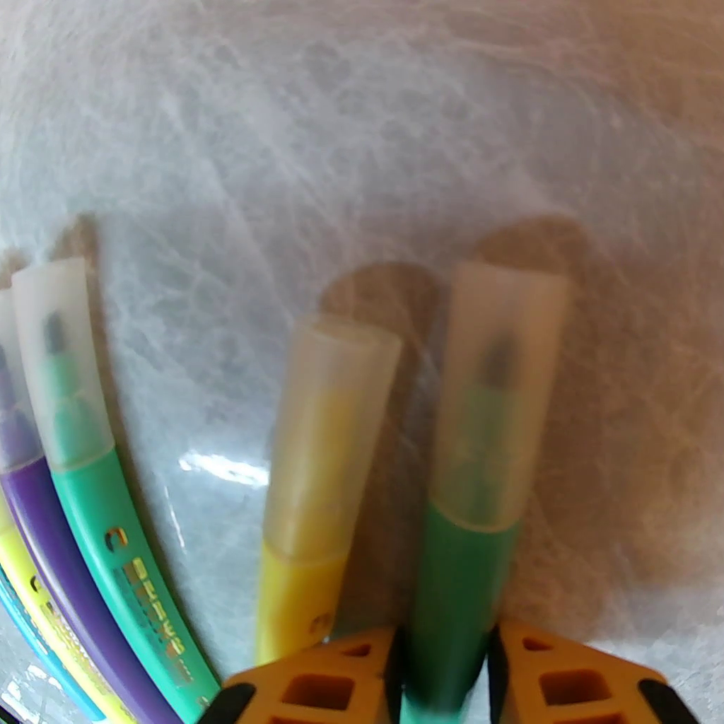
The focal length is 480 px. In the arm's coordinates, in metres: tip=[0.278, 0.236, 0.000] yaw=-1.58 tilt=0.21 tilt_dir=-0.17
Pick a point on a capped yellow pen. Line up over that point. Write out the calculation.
Capped yellow pen: at (310, 565)
Where the gripper would land: (444, 625)
Gap right in the picture ~ -0.022 m
Gap up in the picture ~ 0.024 m
Picture right, in the arm's axes = (cos(yaw), sin(yaw)) = (cos(-1.58), sin(-1.58)) = (-0.009, -1.000)
Picture up, in the arm's axes = (-sin(yaw), cos(yaw)) = (1.000, -0.009)
Move = gap right * picture right + gap up * picture up = -0.022 * (-0.009, -1.000) + 0.024 * (1.000, -0.009) = (0.024, 0.022) m
Goal = tip + move = (0.278, 0.236) + (0.024, 0.022) = (0.302, 0.258) m
Length of the move = sqrt(0.024**2 + 0.022**2) = 0.033 m
Lined up to begin with (within 0.02 m)? 0.033 >= 0.02, so no
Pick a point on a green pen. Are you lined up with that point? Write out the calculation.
Green pen: at (464, 565)
Where the gripper would land: (444, 625)
Gap right in the picture ~ 0.003 m
Gap up in the picture ~ 0.023 m
Picture right, in the arm's axes = (cos(yaw), sin(yaw)) = (cos(-1.58), sin(-1.58)) = (-0.009, -1.000)
Picture up, in the arm's axes = (-sin(yaw), cos(yaw)) = (1.000, -0.009)
Move = gap right * picture right + gap up * picture up = 0.003 * (-0.009, -1.000) + 0.023 * (1.000, -0.009) = (0.023, -0.003) m
Goal = tip + move = (0.278, 0.236) + (0.023, -0.003) = (0.301, 0.233) m
Length of the move = sqrt(0.023**2 + (-0.003)**2) = 0.023 m
Lined up (within 0.02 m)? 0.023 >= 0.02, so no
